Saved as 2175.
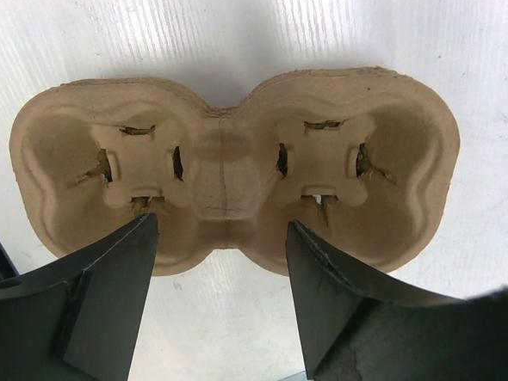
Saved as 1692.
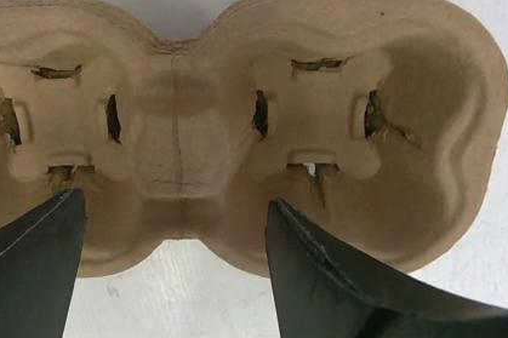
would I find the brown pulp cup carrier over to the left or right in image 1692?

right

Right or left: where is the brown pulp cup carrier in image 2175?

right

